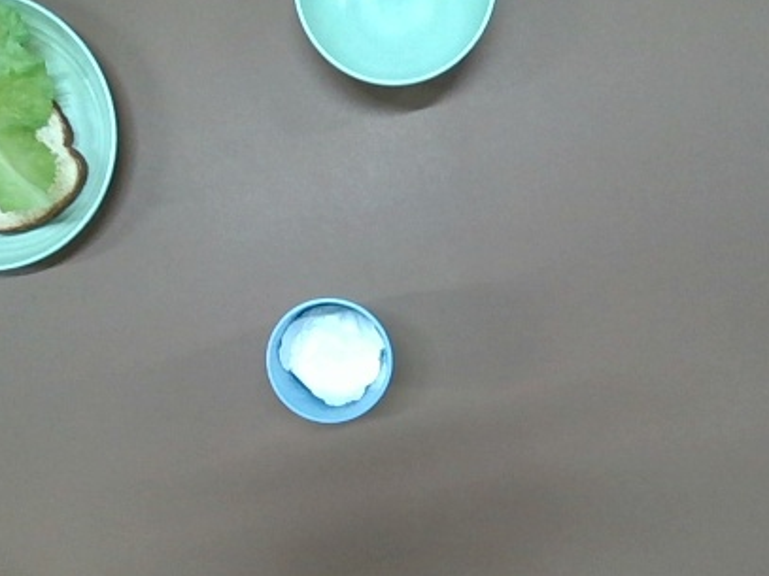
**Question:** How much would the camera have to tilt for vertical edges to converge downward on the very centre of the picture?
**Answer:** 2 deg

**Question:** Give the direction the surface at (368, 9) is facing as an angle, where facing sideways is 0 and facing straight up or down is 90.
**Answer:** 80 deg

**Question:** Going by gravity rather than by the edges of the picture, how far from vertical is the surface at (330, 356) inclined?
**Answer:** 89 deg

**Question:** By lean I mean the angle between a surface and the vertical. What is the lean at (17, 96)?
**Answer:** 62 deg

